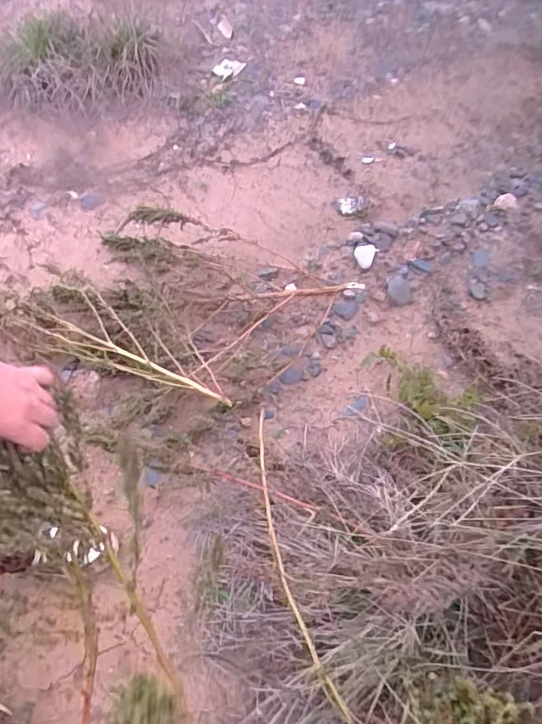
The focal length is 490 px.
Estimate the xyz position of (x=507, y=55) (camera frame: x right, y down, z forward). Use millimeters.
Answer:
(797, -1032, 1657)

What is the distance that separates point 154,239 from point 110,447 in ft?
2.18

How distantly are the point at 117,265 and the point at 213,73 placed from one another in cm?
90.8

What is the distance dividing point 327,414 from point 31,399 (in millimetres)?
660

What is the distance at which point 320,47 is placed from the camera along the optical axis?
168.3 cm

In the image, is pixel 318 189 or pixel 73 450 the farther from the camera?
pixel 318 189

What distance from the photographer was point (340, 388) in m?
1.05

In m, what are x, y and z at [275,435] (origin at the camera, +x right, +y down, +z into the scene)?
(0.010, 0.146, 0.980)

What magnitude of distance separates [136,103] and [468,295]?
1253mm

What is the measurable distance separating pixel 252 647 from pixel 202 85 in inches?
66.52

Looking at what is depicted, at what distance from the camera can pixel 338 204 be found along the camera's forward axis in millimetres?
1350

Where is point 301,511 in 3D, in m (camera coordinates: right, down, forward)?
(0.050, 0.250, 0.824)

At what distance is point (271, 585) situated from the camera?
0.82 m

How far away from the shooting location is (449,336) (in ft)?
3.55

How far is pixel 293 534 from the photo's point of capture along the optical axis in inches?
32.25

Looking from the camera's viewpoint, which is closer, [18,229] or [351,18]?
[18,229]

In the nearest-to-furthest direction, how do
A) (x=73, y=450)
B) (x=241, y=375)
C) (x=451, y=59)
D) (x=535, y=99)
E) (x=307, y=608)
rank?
1. (x=73, y=450)
2. (x=307, y=608)
3. (x=241, y=375)
4. (x=535, y=99)
5. (x=451, y=59)

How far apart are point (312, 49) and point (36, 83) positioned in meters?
0.93

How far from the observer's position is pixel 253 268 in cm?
122.4

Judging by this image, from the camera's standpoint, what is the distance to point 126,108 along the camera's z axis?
5.375ft

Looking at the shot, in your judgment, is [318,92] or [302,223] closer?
[302,223]

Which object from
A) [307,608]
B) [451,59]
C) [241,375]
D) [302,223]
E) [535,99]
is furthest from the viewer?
[451,59]

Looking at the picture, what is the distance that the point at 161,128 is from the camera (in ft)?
5.14
